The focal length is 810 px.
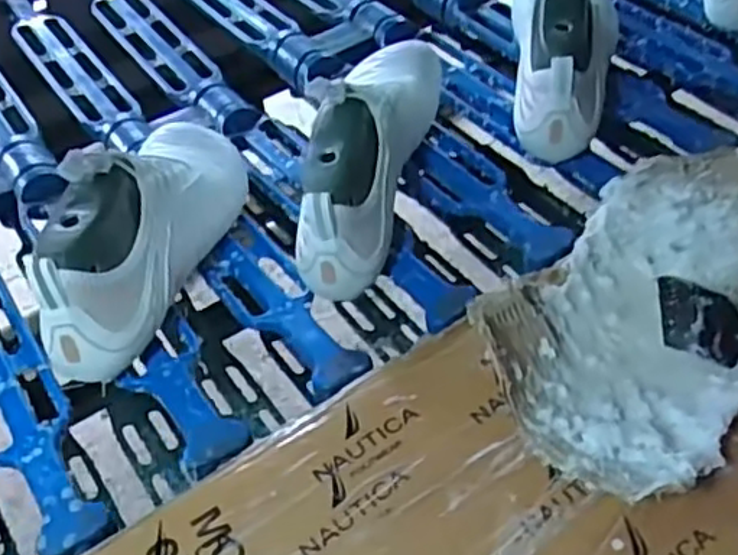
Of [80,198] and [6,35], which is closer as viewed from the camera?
[80,198]

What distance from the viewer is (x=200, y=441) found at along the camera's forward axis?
19.99 inches

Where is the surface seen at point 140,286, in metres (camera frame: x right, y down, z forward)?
(-0.153, 0.006, 0.543)

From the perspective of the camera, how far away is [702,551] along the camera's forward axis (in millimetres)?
400

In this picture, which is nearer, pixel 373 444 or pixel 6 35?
pixel 373 444

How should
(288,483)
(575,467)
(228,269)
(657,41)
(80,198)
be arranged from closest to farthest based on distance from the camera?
(575,467), (288,483), (80,198), (228,269), (657,41)

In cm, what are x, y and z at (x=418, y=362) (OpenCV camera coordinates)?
(3.0, 5.2, 49.4)

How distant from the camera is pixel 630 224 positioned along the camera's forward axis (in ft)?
1.663

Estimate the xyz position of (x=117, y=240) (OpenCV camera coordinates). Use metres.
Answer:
(-0.166, -0.024, 0.535)

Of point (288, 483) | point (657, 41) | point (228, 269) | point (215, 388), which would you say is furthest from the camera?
point (215, 388)

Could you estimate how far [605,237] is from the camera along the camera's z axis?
50.6 cm

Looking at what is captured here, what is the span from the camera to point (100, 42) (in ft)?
3.030

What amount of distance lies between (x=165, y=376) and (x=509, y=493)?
0.813 feet

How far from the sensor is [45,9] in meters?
0.978

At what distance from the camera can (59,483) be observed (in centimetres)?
49.4

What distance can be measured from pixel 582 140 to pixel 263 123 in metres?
0.304

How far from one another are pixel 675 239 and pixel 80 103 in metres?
0.614

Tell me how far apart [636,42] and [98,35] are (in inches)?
23.35

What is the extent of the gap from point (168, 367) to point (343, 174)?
0.177 metres

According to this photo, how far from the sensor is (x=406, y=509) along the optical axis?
1.390 ft

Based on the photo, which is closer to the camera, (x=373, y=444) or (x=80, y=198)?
(x=373, y=444)

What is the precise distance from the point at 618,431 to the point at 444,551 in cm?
10.8

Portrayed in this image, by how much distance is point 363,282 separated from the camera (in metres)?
0.584
